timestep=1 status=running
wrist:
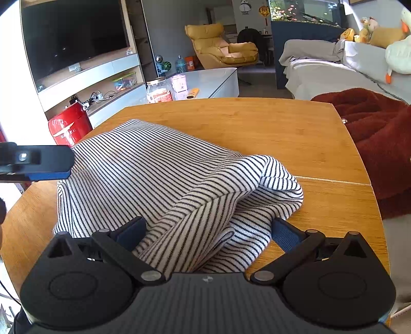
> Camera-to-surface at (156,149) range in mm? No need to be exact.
220 mm
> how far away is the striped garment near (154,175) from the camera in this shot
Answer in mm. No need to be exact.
187 mm
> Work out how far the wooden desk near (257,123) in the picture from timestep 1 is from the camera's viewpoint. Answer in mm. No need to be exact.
307 mm
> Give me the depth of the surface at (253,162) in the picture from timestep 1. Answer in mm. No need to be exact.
147 mm
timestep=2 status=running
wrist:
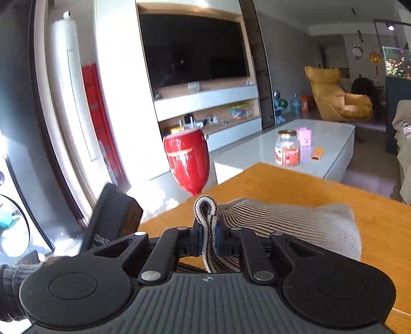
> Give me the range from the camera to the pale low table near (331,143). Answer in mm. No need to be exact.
956 mm
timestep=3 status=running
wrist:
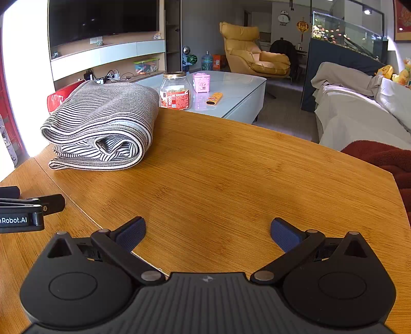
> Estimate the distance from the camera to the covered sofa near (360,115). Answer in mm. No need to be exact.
706 mm
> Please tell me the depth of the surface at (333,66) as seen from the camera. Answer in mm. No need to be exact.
1406 mm
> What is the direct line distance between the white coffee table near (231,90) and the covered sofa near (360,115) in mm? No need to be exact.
699 mm
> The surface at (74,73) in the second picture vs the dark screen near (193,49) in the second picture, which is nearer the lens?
the surface at (74,73) in the second picture
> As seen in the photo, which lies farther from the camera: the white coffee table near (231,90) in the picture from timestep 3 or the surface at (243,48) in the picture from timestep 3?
the surface at (243,48) in the picture from timestep 3
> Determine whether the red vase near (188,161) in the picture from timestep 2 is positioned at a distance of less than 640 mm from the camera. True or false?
false
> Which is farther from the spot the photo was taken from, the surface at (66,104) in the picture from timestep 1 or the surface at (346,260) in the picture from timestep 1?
the surface at (66,104) in the picture from timestep 1
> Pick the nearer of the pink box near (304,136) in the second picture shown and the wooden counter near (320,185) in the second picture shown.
the wooden counter
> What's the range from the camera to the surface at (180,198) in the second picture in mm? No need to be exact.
1532 mm
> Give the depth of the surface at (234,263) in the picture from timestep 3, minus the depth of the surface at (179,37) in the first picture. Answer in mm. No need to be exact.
-3399 mm
